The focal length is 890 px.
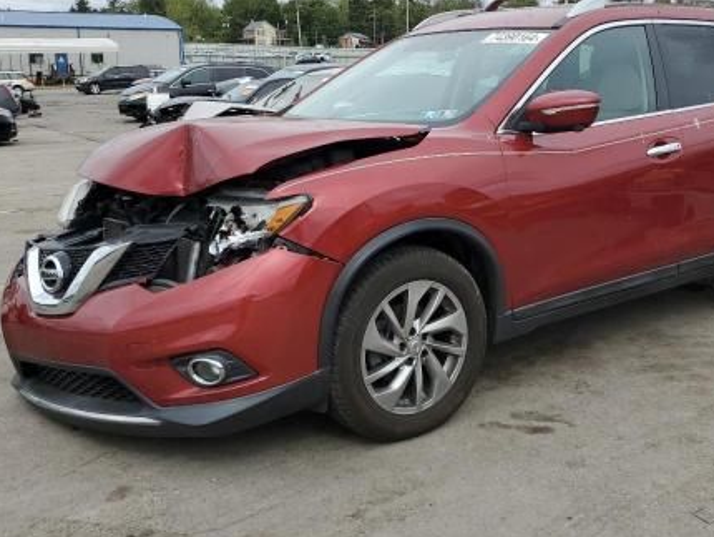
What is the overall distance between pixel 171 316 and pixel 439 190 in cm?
115

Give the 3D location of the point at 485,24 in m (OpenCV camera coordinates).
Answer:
(0.68, -1.28, 4.65)

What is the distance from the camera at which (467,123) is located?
3868 millimetres

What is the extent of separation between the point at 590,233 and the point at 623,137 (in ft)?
1.72

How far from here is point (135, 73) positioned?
162 feet

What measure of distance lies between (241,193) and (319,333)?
2.11ft

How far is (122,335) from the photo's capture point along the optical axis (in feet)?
10.8

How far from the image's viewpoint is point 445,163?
3.63 metres

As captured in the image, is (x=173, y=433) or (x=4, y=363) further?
(x=4, y=363)

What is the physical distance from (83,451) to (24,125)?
24.1 meters

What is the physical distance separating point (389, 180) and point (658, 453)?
59.8 inches

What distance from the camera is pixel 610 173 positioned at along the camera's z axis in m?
4.14

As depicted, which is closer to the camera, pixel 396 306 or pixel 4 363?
pixel 396 306

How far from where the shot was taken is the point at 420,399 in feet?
12.0

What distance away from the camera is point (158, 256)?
11.2 feet

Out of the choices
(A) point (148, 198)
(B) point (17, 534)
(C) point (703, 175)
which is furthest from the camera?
(C) point (703, 175)

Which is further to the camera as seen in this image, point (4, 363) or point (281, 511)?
point (4, 363)

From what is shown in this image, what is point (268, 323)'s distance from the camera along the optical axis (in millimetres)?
3230

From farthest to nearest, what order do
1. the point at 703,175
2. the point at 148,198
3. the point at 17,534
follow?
the point at 703,175 → the point at 148,198 → the point at 17,534

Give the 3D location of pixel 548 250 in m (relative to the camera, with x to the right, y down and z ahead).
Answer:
(0.86, -0.08, 3.97)

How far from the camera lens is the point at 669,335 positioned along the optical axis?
16.1 ft

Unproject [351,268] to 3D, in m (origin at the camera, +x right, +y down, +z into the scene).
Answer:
(-0.02, 0.00, 3.35)

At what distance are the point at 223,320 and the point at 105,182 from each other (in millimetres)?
953
